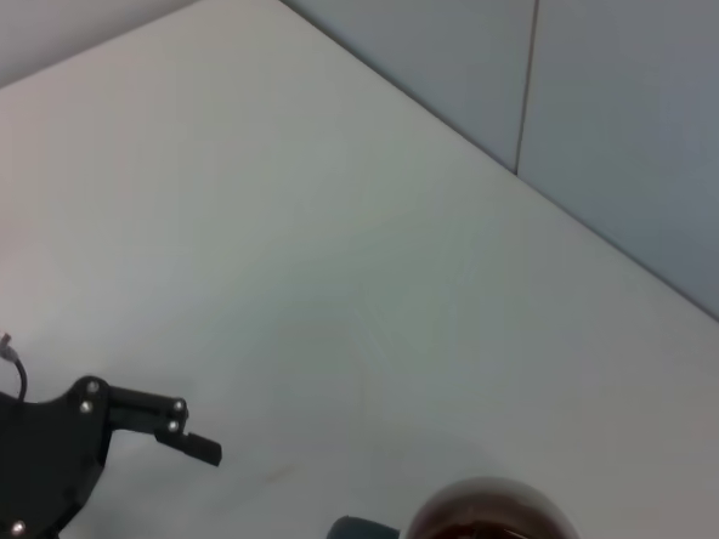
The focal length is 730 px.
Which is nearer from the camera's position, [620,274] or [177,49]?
[620,274]

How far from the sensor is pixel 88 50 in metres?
0.706

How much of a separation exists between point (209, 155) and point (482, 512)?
1.255ft

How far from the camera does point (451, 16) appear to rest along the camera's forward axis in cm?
51.2

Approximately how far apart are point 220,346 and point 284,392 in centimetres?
5.8

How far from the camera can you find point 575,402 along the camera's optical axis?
0.434m

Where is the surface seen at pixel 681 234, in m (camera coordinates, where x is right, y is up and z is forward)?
(0.193, 0.021, 0.445)

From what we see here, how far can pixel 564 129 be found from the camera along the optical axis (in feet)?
1.568

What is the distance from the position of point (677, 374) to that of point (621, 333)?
0.040m

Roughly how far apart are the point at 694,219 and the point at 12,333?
439 mm

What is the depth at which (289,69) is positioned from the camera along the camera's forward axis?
2.178 feet

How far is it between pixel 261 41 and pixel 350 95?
0.122 metres

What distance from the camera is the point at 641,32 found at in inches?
15.07

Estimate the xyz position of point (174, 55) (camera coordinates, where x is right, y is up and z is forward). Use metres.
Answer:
(-0.173, 0.200, 0.692)

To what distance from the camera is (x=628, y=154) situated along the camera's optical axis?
44.3 centimetres

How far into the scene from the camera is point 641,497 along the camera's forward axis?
39.6 centimetres

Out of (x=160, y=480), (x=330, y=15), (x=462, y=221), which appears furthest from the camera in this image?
(x=330, y=15)

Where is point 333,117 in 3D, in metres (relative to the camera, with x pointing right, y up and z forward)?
(-0.022, 0.128, 0.618)

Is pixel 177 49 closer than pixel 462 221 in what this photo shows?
No

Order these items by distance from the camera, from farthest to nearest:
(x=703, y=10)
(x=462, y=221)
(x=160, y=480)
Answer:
(x=462, y=221)
(x=160, y=480)
(x=703, y=10)

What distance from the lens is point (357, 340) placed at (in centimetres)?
47.4

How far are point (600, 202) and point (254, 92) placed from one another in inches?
12.45

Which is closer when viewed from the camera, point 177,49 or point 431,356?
point 431,356
